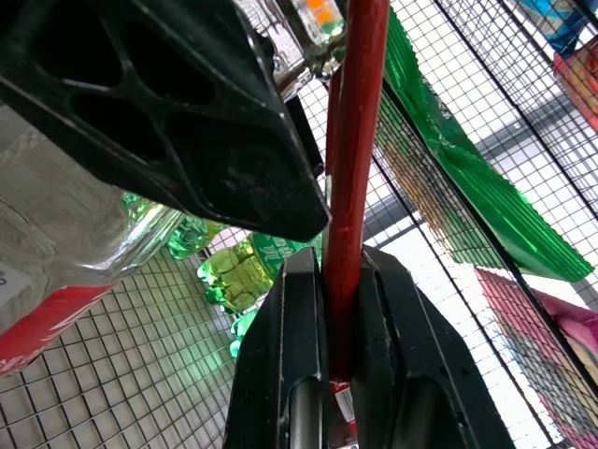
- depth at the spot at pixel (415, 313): 6.8 cm
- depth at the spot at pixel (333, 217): 7.0 cm
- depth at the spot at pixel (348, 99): 6.7 cm
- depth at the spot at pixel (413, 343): 6.2 cm
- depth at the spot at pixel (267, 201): 6.1 cm
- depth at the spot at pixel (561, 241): 15.9 cm
